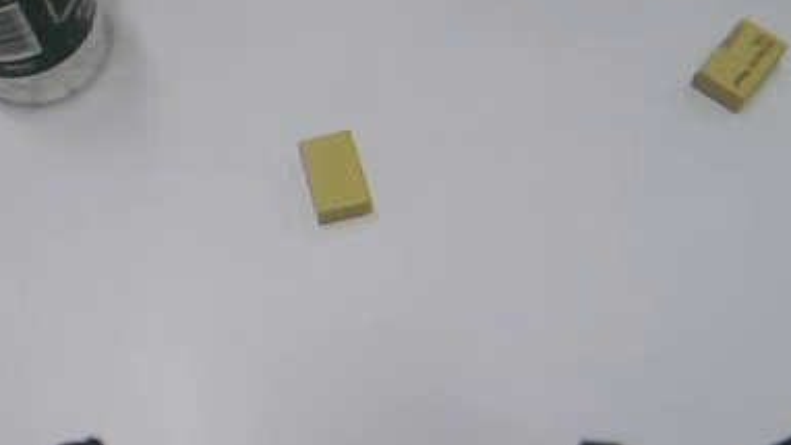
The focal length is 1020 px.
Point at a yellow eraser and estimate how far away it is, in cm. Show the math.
Pixel: (752, 50)
Edge pixels: (713, 98), (766, 32)
Size in pixels = √((766 − 713)² + (98 − 32)²) = 85 px
Real size ≈ 3.3 cm
Depth = focal length × real size / size in pixels = 1020 × 3.3 / 85 = 39.6 cm
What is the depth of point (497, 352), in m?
0.365
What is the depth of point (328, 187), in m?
0.385
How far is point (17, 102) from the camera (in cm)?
41.3
